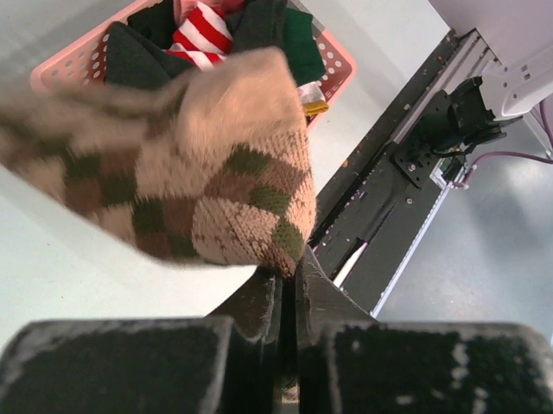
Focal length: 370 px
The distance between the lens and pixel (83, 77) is 362 millimetres.
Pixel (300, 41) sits 414 millimetres from the camera.
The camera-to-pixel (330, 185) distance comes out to 514 millimetres.
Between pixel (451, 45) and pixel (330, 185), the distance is 440 millimetres.
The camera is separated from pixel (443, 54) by 691 millimetres.
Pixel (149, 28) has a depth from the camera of 377 millimetres.
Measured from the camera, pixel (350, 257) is 496 millimetres away.
